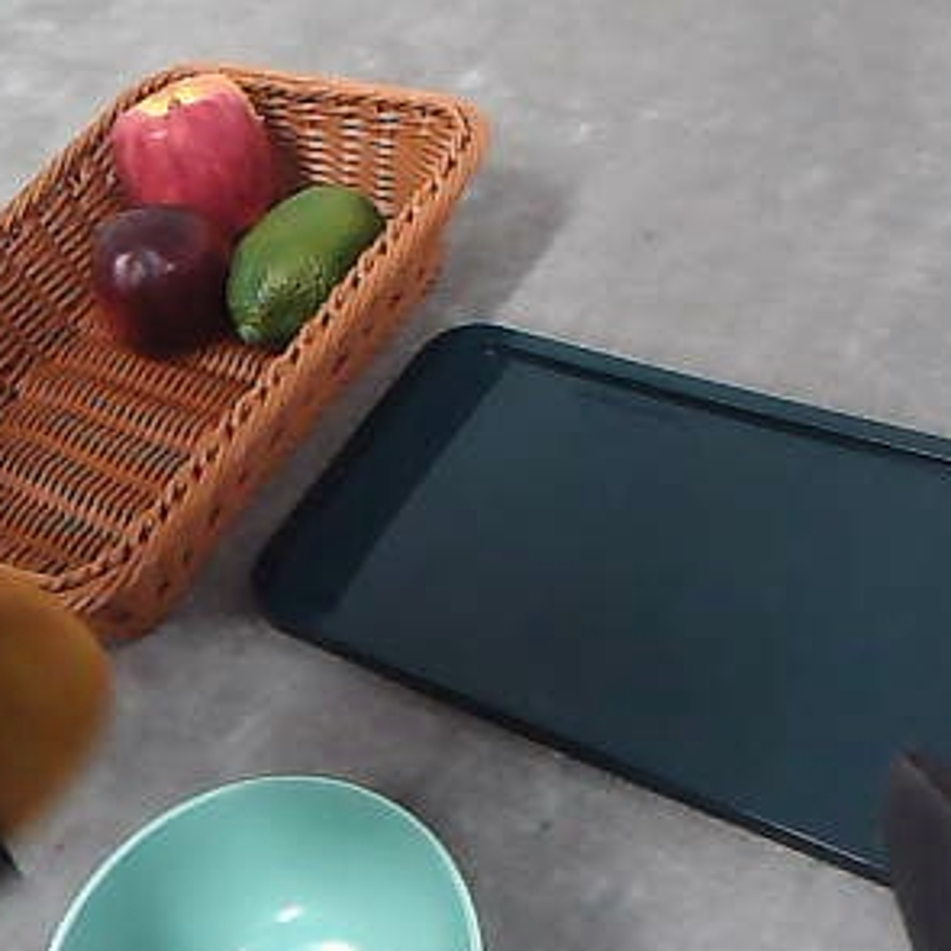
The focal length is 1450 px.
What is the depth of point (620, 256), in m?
0.625
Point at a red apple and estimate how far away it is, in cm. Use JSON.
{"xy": [195, 146], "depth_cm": 62.3}
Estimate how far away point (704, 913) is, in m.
0.418
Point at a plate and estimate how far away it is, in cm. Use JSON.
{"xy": [694, 572], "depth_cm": 49.6}
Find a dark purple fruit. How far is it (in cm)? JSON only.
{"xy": [153, 269], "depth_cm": 59.0}
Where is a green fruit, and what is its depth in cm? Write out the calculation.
Position in the image: (301, 256)
Endpoints: (234, 325), (354, 191)
Span in the image = sqrt((354 - 234)^2 + (325 - 191)^2) = 180 px
Physical span ≈ 7.6 cm
Distance = focal length * physical span / span in the image = 1450 * 7.6 / 180 = 61.2 cm
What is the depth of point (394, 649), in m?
0.502
